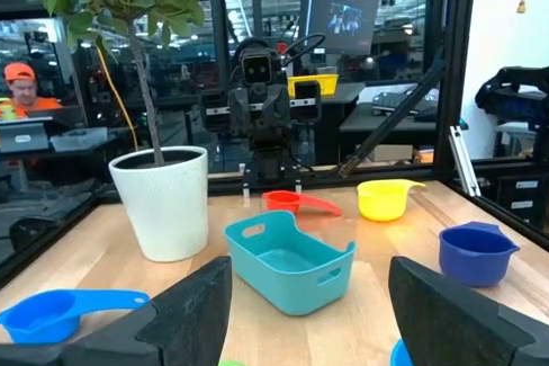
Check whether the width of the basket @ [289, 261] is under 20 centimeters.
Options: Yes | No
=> Yes
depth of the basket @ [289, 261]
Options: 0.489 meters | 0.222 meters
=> 0.489 meters
